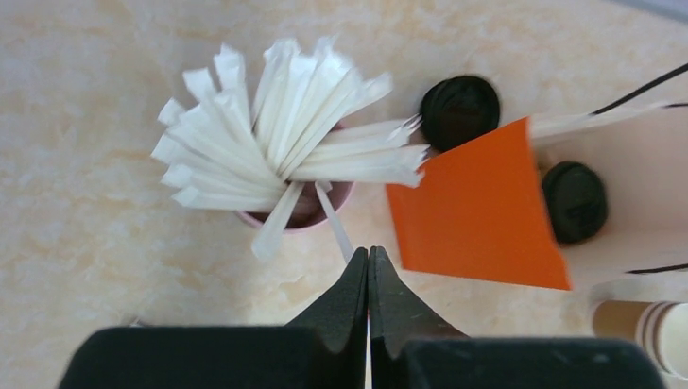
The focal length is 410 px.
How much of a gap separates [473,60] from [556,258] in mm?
382

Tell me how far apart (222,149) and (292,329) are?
252 mm

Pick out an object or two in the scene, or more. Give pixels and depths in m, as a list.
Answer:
- separate black lid [459,111]: 0.483 m

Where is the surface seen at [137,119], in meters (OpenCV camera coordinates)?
(-0.214, -0.078, 0.438)

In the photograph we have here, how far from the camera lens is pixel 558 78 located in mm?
579

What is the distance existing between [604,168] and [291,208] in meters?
0.340

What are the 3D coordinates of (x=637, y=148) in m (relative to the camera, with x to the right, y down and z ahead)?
(0.287, -0.045, 0.380)

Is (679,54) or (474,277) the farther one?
(679,54)

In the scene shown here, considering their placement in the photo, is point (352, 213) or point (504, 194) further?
point (352, 213)

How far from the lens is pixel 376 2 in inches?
20.44

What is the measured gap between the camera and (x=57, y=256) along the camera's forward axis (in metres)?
0.409

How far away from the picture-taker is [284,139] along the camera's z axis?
12.50 inches

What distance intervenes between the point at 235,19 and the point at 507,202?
370 mm

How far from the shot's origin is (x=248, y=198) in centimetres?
30.2

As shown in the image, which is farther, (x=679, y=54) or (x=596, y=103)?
(x=679, y=54)

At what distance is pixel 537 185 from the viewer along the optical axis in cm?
24.0

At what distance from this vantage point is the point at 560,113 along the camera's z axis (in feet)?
1.882

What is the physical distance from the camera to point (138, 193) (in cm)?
43.2
